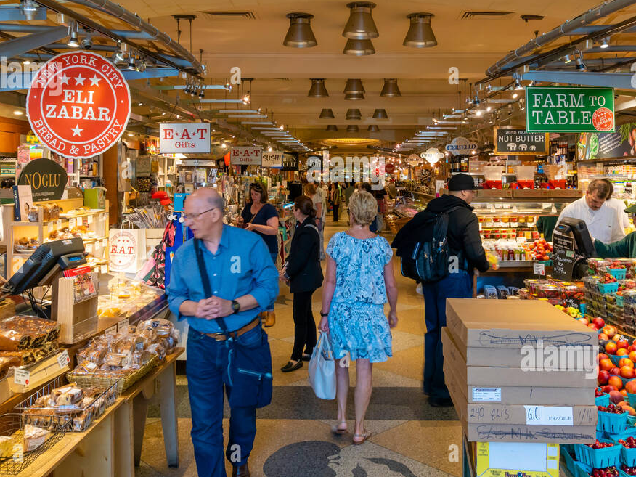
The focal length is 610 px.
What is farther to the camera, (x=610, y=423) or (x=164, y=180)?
(x=164, y=180)

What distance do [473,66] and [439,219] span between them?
6656 mm

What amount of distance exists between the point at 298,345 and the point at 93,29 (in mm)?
3301

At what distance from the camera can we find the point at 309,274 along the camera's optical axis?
5.78m

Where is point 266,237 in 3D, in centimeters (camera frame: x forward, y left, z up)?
(728, 61, 2)

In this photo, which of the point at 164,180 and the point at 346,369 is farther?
the point at 164,180

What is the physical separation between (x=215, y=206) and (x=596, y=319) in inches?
109

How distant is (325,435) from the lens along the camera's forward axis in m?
4.39

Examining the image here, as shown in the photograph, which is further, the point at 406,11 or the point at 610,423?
the point at 406,11

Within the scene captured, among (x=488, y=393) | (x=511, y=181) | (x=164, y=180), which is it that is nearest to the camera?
(x=488, y=393)

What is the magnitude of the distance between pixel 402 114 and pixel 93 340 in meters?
17.3

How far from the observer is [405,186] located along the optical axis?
3037 centimetres

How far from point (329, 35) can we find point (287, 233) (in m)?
4.22

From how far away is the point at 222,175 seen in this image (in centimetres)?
1592

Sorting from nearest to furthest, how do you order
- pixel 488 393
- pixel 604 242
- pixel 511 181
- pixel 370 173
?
1. pixel 488 393
2. pixel 604 242
3. pixel 511 181
4. pixel 370 173

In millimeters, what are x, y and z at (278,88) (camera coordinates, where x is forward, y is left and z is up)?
(15009, 974, 3721)

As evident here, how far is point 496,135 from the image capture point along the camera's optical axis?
12.9m

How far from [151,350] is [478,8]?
5.08 meters

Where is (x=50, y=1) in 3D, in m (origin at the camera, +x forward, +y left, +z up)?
(3.93, 1.71, 1.52)

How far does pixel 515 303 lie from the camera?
2785 millimetres

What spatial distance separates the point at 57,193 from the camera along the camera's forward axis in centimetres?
821

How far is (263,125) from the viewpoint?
17.2 m

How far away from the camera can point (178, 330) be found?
505 cm
